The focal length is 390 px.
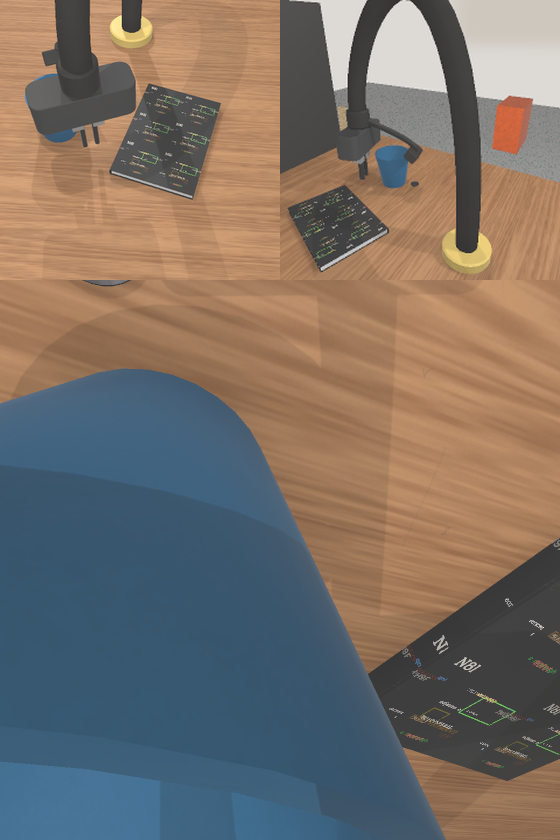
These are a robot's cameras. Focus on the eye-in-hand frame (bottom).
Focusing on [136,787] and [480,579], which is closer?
[136,787]

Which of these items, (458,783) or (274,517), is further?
(458,783)

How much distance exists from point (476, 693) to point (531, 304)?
14.2cm

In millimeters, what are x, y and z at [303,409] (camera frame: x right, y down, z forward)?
(6, -37, 96)

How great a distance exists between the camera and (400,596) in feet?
0.467

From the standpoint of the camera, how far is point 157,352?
0.086m

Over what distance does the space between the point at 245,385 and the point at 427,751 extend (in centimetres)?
19.6

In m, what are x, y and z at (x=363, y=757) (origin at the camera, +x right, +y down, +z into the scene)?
(0.005, 0.012, 0.024)

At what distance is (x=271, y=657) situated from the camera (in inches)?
0.99

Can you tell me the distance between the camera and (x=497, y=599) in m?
0.138

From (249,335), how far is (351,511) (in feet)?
0.179

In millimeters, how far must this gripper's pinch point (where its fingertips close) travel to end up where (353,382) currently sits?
101

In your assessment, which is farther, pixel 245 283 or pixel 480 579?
pixel 480 579

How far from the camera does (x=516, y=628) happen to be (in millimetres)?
139

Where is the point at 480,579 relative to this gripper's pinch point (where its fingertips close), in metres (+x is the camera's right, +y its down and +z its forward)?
(0.063, -0.044, 0.010)

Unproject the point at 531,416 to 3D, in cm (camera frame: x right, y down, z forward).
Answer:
(6.6, -3.7, 10.2)

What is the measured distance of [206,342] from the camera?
86 millimetres

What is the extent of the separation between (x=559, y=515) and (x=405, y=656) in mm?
75

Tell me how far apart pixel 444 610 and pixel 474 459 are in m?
0.063

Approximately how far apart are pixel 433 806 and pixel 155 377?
0.339 meters

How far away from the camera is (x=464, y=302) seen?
84mm

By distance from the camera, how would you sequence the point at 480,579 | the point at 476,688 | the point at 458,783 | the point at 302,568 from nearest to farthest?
1. the point at 302,568
2. the point at 480,579
3. the point at 476,688
4. the point at 458,783

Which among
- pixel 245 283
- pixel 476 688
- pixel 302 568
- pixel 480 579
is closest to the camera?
pixel 302 568

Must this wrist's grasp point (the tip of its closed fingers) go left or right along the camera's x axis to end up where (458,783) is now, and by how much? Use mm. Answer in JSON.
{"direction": "right", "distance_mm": 114}

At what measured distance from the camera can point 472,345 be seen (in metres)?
0.090

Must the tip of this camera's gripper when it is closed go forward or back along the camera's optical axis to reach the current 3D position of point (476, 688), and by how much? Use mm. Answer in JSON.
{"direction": "forward", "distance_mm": 34}

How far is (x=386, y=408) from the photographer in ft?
0.321
